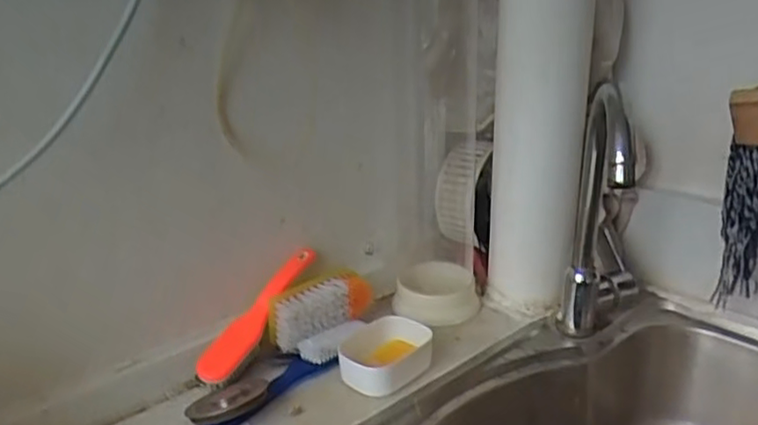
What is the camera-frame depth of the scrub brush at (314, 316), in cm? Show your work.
Opposite edges: (269, 339), (369, 283)
Physical size across the line of sight ≈ 13.7 cm
Size in pixels = sqrt((369 - 269)^2 + (339 - 283)^2) = 115 px
Focal length ≈ 680 px
Distance = focal length * physical size / size in pixels = 680 * 13.7 / 115 = 81.0 cm
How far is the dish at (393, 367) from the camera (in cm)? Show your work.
Opposite edges: (337, 356), (432, 356)
Physical size across the line of sight ≈ 10.6 cm
Size in pixels = 432 - 337 = 95 px
Distance = focal length * physical size / size in pixels = 680 * 10.6 / 95 = 75.9 cm
